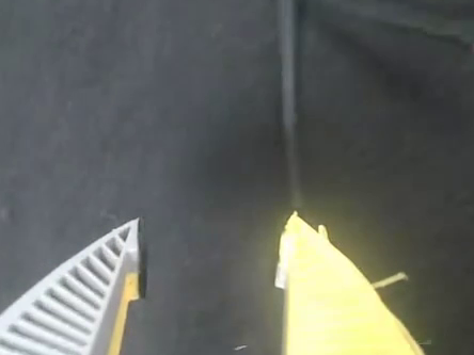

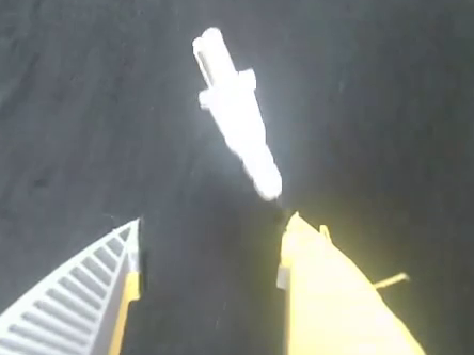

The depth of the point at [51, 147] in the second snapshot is 150 mm.
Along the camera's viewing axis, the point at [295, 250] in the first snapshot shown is 111 mm out.
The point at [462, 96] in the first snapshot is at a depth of 162 mm.
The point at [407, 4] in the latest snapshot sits 162 mm from the camera.
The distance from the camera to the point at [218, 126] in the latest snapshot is 158 mm.
